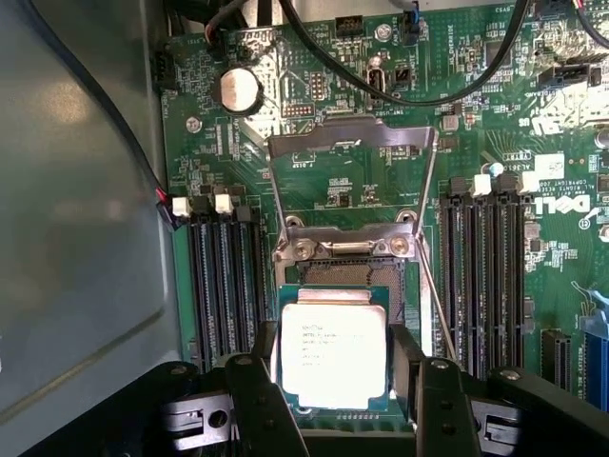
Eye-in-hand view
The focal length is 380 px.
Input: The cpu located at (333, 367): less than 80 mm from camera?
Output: No.
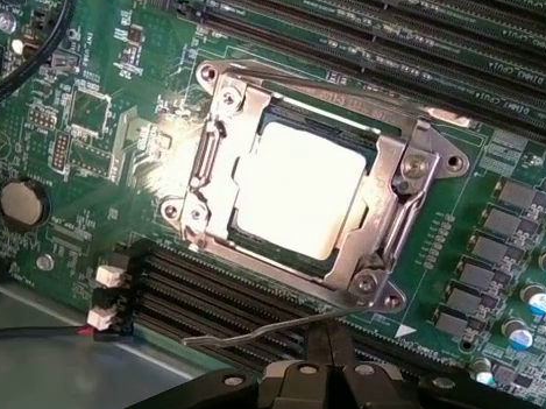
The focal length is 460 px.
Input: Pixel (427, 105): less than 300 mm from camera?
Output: Yes.
